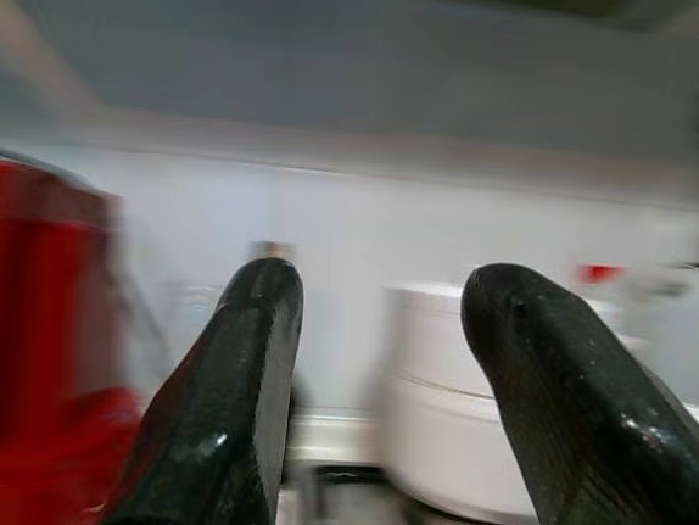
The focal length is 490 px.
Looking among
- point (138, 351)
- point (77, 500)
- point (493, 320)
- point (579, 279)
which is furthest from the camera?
point (579, 279)

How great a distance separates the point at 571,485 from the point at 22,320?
42.0 cm

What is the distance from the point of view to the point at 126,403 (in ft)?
1.628

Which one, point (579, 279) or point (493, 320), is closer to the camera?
point (493, 320)

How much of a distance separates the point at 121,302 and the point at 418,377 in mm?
352

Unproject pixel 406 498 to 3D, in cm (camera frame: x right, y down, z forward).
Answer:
(4.8, 20.1, 42.8)

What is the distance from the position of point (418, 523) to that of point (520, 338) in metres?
0.387

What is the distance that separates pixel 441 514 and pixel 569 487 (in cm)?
36.9

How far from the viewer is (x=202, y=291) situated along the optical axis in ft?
1.487

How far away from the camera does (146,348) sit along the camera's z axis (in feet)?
1.821

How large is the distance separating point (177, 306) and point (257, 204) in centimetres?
18.7

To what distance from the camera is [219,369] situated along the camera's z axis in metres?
0.061

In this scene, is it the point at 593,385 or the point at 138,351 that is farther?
the point at 138,351

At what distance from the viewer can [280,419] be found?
0.240 feet

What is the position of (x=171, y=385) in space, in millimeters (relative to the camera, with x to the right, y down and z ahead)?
(-22, 15, 62)

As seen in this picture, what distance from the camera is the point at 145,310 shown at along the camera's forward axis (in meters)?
0.556

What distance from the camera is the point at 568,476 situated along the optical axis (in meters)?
0.065

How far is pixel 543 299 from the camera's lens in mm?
78

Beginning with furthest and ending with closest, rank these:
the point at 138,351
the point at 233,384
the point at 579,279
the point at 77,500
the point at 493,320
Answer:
1. the point at 579,279
2. the point at 138,351
3. the point at 77,500
4. the point at 493,320
5. the point at 233,384

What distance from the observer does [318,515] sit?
43.8cm

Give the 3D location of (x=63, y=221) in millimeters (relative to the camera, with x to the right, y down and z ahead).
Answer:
(-242, -35, 413)

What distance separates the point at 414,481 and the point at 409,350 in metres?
0.100

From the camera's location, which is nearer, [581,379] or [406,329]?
[581,379]
